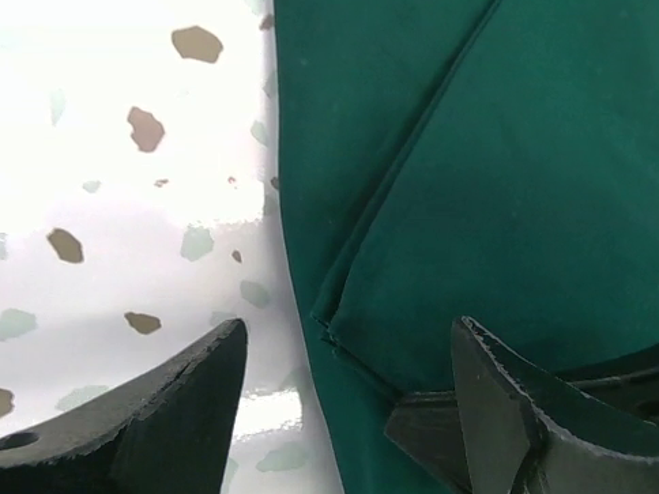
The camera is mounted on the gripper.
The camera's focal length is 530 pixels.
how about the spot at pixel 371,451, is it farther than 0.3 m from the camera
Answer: No.
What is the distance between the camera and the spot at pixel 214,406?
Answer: The distance between the lens and the spot at pixel 214,406 is 0.118 m.
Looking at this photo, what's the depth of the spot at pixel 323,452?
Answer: The distance between the camera and the spot at pixel 323,452 comes out to 0.230 m.
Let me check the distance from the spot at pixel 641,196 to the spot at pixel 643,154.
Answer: The direct distance between the spot at pixel 641,196 and the spot at pixel 643,154 works out to 0.024 m.
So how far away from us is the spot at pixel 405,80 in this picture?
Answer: The spot at pixel 405,80 appears at a camera distance of 0.232 m.
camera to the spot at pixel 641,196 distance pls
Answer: The range from the camera to the spot at pixel 641,196 is 0.259 m.
